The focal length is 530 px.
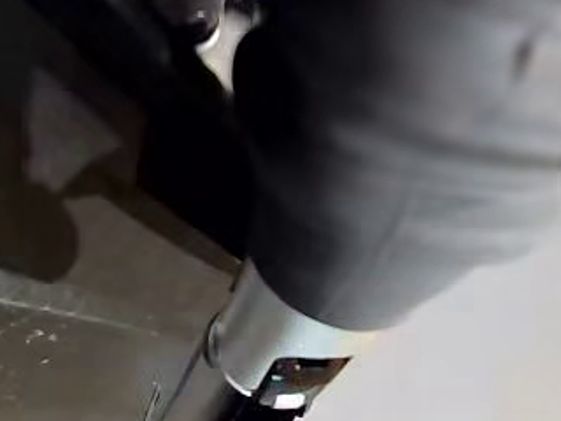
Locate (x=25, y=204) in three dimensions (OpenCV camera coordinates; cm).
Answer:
(-5.3, -0.1, 11.0)

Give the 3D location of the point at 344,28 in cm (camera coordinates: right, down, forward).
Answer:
(0.6, -1.8, 5.8)

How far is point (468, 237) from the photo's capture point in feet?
0.269

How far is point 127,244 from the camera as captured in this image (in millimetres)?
129

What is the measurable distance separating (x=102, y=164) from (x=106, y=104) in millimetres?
12

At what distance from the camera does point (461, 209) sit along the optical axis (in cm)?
7.5

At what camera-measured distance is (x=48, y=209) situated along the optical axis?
0.113 m

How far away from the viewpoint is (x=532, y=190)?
3.05 inches

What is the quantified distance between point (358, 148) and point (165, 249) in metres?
0.086

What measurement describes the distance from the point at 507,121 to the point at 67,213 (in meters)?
0.090

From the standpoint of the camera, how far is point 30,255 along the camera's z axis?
11.2 centimetres

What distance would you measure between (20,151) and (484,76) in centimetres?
8.9

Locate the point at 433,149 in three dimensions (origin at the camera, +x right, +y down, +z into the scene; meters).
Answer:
(0.017, -0.007, 0.062)

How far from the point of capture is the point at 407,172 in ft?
0.212

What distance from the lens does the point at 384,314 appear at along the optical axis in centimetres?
10.5

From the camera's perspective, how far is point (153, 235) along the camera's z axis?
13.3cm
